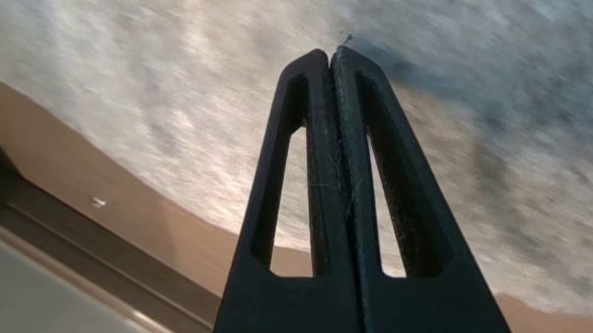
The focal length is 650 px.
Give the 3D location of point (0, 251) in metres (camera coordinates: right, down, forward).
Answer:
(-0.327, 0.093, 0.724)

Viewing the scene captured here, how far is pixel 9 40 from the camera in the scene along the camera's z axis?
0.909 ft

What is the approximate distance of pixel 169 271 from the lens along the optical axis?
0.723 m

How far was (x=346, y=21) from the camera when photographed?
155 millimetres

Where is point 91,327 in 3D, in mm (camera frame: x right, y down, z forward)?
(-217, 170, 707)

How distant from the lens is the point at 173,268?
723 millimetres

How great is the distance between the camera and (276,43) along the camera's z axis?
177 mm

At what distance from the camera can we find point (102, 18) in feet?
0.701

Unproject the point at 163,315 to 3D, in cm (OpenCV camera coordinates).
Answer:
(-14.1, 15.7, 70.9)

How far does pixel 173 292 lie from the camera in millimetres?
716

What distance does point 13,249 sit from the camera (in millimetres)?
723

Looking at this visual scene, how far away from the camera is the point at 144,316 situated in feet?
2.323
